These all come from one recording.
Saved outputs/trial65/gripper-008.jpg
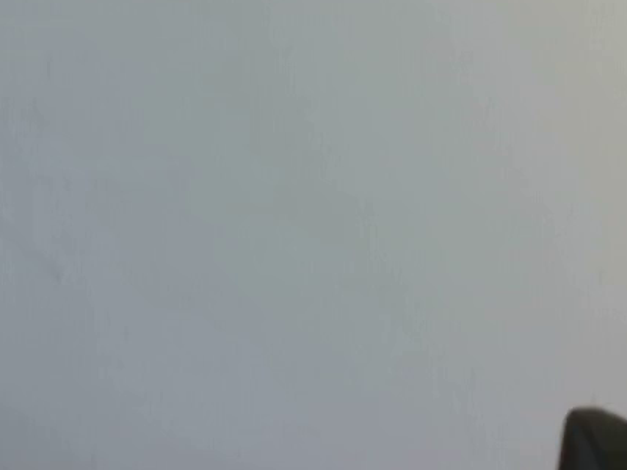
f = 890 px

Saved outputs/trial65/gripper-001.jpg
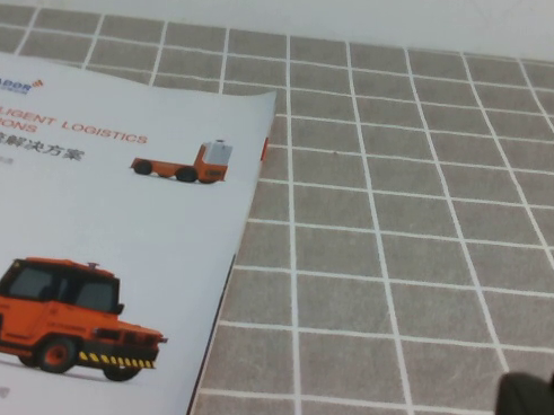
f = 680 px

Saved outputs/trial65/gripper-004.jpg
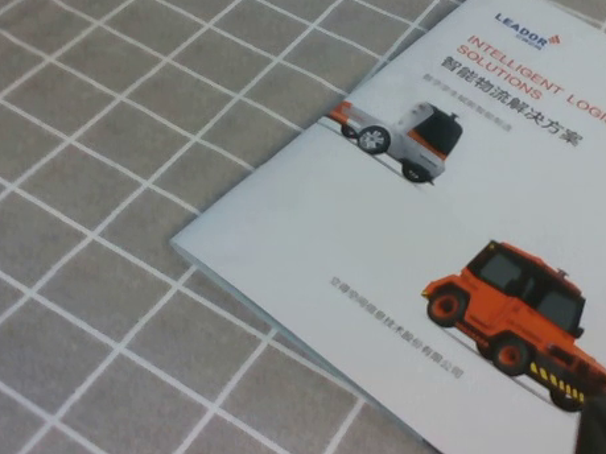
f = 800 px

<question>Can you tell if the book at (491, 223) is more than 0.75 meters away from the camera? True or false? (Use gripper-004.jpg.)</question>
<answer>false</answer>
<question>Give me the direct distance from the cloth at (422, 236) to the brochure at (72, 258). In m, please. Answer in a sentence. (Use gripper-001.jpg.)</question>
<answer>It's about 0.194 meters.</answer>
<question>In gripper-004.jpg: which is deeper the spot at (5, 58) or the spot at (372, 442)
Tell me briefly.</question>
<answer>The spot at (5, 58), by depth.</answer>
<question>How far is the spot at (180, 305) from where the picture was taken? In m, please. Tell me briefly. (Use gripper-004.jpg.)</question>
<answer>0.358 meters.</answer>
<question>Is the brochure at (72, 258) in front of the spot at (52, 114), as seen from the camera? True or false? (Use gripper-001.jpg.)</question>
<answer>true</answer>
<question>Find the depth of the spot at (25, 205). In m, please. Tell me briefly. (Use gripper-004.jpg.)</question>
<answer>Somewhere near 0.383 meters.</answer>
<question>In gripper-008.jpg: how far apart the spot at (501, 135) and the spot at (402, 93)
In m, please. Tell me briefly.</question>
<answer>Around 0.070 meters, point to point.</answer>
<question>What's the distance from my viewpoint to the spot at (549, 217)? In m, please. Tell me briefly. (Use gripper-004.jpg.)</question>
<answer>Looks like 0.408 meters.</answer>
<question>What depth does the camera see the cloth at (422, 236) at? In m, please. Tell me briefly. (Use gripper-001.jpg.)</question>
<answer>Looks like 0.396 meters.</answer>
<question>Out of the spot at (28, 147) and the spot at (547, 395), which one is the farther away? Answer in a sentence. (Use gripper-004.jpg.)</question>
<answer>It's the spot at (28, 147).</answer>
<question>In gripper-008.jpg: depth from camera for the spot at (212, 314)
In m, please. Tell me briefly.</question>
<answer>0.628 meters, roughly.</answer>
